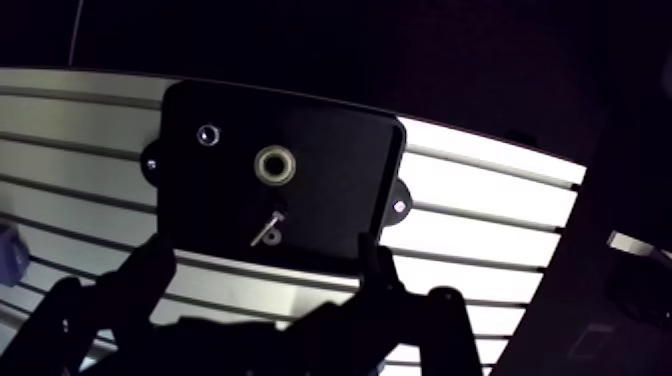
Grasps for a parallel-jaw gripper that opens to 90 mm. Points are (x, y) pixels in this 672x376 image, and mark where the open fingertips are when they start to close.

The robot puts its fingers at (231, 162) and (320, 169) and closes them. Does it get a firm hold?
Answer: Yes

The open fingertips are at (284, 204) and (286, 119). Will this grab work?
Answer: No

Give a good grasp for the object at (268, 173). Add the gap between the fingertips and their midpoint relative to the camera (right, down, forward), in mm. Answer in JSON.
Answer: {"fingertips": [[244, 154], [306, 172]], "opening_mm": 53, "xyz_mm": [-47, -29, 314]}

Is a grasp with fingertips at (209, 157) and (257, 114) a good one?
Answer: No

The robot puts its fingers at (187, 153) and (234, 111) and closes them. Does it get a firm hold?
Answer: Yes

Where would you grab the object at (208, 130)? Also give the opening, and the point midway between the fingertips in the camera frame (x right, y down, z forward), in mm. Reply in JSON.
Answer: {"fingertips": [[195, 116], [225, 150]], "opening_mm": 38, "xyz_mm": [-100, -54, 301]}

